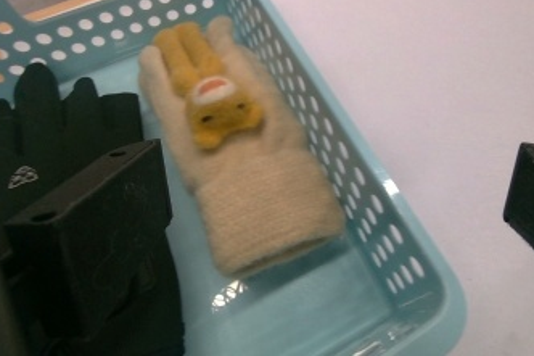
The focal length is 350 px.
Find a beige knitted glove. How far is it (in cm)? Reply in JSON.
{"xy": [251, 184], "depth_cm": 18.2}
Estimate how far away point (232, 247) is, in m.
0.17
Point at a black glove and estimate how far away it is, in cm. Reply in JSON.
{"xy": [45, 123], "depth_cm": 21.6}
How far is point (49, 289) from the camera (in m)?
0.06
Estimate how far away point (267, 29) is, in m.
0.20
